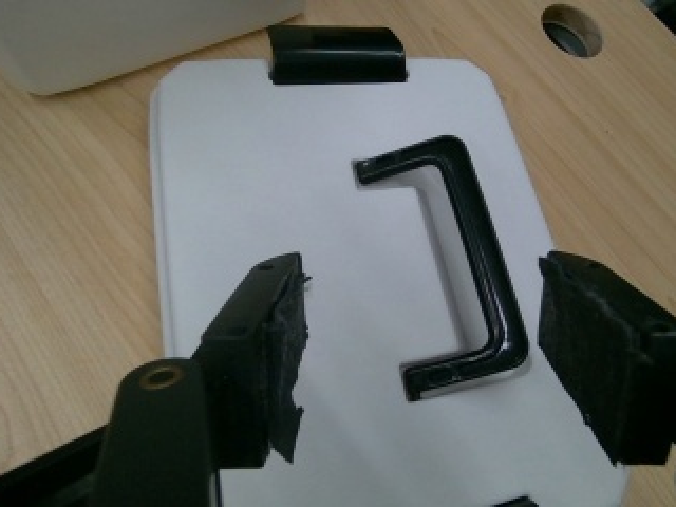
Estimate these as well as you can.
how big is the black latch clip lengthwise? About 0.065 m
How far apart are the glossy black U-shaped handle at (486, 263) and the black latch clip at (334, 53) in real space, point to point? About 0.127 m
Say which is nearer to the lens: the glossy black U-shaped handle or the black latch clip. The glossy black U-shaped handle
